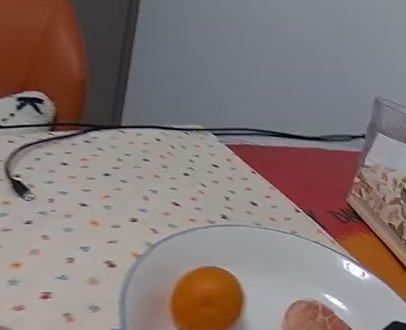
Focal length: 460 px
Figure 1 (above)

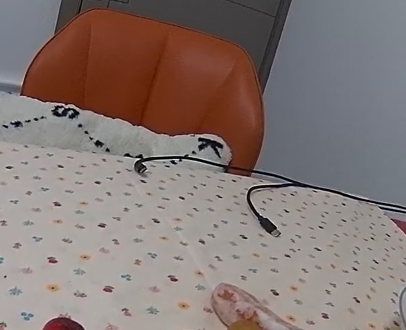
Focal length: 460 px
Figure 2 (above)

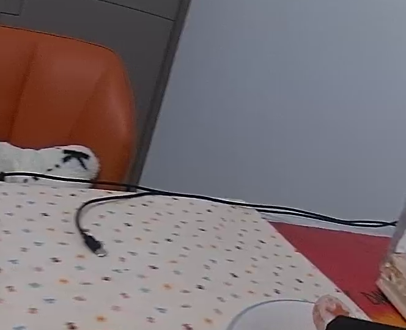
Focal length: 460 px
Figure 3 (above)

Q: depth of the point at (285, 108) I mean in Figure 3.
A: 51.5 inches
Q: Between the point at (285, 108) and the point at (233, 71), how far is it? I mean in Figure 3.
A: 11.7 inches
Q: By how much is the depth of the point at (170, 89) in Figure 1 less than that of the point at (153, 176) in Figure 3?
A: 10.5 inches
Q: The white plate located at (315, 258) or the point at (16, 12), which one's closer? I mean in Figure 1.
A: the white plate located at (315, 258)
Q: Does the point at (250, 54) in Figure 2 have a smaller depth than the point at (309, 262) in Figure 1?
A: no
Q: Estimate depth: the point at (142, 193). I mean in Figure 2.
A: 17.6 inches
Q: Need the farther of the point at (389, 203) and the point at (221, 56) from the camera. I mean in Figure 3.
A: the point at (221, 56)
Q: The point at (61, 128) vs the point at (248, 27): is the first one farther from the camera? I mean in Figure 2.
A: no
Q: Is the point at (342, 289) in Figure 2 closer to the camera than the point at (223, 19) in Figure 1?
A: yes
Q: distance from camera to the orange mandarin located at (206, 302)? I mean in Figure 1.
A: 9.7 inches
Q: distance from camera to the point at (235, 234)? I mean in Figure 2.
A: 16.9 inches
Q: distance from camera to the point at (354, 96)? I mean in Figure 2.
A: 56.6 inches
